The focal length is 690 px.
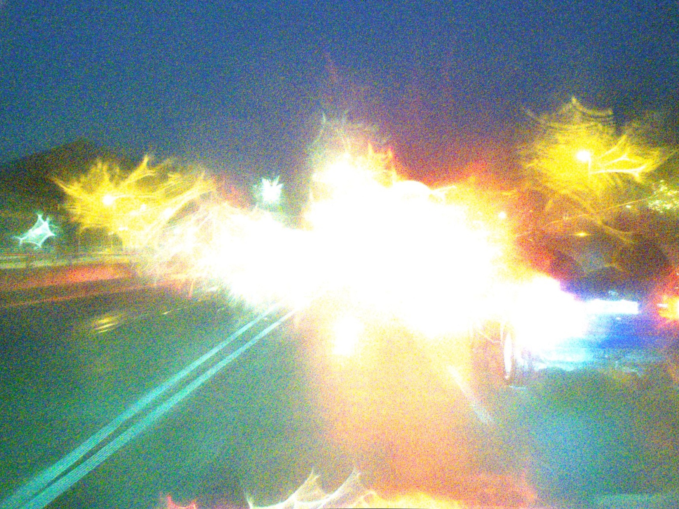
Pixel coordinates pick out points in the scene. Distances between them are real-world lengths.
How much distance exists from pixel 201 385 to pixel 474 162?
66.9 m

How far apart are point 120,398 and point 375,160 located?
67.2 m

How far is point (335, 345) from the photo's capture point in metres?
11.0

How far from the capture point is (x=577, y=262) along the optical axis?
6709mm

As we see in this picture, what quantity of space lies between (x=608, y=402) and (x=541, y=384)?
71 cm

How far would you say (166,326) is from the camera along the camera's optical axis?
12.8 meters

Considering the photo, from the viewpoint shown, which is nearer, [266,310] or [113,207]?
[266,310]

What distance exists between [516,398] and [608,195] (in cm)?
226

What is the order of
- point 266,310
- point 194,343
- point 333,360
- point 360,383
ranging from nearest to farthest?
point 360,383 → point 333,360 → point 194,343 → point 266,310

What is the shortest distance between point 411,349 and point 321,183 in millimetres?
37278

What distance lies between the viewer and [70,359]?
9.18m

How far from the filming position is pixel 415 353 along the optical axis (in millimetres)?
10219

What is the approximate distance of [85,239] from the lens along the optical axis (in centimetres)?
7136

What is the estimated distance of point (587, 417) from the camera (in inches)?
256

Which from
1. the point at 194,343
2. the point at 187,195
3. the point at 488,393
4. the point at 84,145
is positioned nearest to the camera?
the point at 488,393

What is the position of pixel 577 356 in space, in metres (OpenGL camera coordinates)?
(2.35, -0.96, -6.67)

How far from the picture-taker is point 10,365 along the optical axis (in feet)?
29.0

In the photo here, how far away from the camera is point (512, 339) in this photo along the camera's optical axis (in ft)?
22.3

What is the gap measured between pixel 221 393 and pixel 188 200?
97.7 feet

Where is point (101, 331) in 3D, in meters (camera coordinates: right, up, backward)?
(-4.31, -1.32, -12.65)

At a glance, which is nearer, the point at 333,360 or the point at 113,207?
the point at 333,360

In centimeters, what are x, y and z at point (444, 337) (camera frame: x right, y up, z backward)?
(188, -141, -1213)

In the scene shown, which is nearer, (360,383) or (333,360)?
(360,383)
